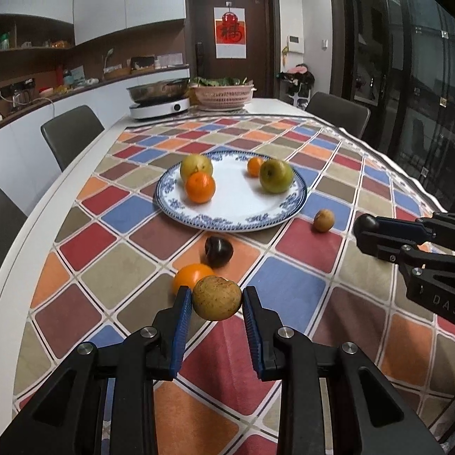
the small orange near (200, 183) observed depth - 261 mm
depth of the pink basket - 665 mm
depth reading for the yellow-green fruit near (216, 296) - 111 mm
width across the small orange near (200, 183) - 39 mm
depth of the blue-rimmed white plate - 273 mm
